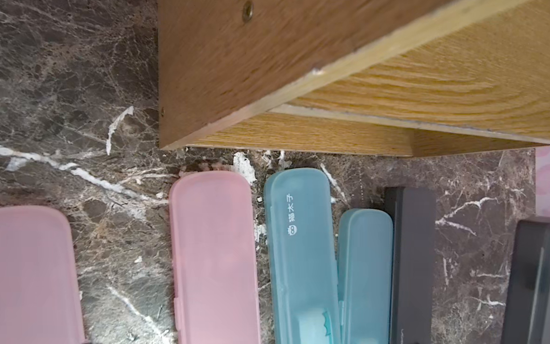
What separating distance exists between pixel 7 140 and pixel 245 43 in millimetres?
196

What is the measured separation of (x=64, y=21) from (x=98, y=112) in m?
0.068

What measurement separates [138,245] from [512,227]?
2.048 feet

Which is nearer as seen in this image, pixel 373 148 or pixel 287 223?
pixel 287 223

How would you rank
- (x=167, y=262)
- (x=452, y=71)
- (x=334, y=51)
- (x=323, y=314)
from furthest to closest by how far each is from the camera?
(x=323, y=314)
(x=167, y=262)
(x=452, y=71)
(x=334, y=51)

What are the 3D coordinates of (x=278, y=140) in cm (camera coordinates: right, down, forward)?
(0.2, -2.8, 30.7)

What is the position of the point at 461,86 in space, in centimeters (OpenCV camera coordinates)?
(10.9, -4.7, 19.6)

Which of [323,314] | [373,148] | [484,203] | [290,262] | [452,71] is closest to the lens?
[452,71]

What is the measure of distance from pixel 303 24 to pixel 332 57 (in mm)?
18

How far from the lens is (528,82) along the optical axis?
24.1cm

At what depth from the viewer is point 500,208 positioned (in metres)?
0.565

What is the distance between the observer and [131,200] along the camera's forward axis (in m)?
0.254

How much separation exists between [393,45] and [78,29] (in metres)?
0.253

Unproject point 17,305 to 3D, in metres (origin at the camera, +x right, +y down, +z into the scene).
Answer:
(-0.170, 0.082, 0.194)

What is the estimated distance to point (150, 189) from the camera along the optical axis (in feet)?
0.859

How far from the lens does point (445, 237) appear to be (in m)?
0.481

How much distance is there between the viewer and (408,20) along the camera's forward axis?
0.228 feet

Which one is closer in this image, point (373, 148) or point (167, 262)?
point (167, 262)

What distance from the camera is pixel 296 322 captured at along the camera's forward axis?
12.46 inches

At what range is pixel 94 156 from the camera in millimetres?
241

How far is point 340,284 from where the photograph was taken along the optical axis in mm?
356
